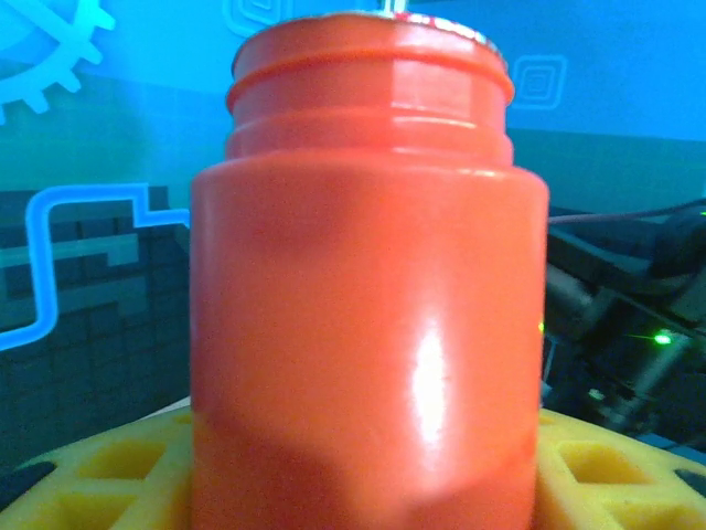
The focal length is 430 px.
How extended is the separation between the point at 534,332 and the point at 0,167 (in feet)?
1.536

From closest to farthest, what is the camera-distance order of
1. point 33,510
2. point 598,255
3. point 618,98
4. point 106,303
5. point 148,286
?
point 33,510, point 598,255, point 106,303, point 148,286, point 618,98

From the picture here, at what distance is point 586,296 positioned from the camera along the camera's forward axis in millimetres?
281

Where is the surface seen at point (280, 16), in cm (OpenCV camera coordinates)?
(-9.6, -33.0, 56.7)

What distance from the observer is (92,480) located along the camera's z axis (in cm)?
5.9

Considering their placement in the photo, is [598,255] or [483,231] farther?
[598,255]

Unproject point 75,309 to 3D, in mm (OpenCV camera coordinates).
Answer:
(-294, 48, 450)

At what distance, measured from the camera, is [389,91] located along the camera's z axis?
0.053 metres

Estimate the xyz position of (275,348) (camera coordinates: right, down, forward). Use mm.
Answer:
(-9, 10, 51)

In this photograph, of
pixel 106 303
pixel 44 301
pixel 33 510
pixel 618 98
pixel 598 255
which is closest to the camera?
pixel 33 510

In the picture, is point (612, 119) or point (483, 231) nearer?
point (483, 231)

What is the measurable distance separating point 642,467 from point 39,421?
1.798 feet

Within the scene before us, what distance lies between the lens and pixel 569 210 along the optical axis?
642 mm

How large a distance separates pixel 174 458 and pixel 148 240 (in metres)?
0.486

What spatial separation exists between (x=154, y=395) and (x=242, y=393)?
57.4 centimetres

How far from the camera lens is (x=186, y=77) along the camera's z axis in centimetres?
49.0

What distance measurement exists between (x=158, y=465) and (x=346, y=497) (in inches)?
1.21

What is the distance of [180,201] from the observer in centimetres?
52.2

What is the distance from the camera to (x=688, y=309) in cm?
24.5

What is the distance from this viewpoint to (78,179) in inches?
16.74

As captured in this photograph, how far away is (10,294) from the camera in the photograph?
40.0 cm

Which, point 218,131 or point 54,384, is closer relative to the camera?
point 54,384

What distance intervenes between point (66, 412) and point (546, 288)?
49.9 cm
